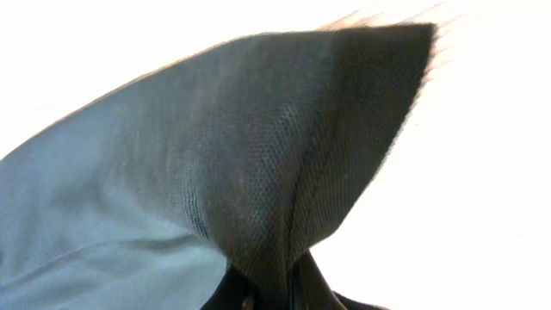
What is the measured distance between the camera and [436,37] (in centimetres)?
11.6

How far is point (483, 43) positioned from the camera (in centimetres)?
11.4

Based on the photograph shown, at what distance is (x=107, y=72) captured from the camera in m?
0.155

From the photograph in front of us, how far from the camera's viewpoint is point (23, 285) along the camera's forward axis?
21.3cm

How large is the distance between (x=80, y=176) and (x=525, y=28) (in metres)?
0.246

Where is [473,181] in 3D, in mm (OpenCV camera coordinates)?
(102, 14, 141)

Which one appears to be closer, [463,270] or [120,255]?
[463,270]

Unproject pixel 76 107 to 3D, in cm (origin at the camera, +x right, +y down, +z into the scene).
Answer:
(-12.2, -2.9, 17.1)

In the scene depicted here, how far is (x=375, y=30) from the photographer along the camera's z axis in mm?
119

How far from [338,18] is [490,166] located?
0.103m

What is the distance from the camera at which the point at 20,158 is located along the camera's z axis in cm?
19.6

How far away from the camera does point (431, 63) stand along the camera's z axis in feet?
0.394

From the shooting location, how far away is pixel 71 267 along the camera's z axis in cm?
21.2

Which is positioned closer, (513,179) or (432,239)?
(513,179)

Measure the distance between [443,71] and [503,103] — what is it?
31 mm

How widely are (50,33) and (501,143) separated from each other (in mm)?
238

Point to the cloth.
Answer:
(258, 155)

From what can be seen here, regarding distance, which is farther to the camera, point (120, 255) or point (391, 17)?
point (120, 255)
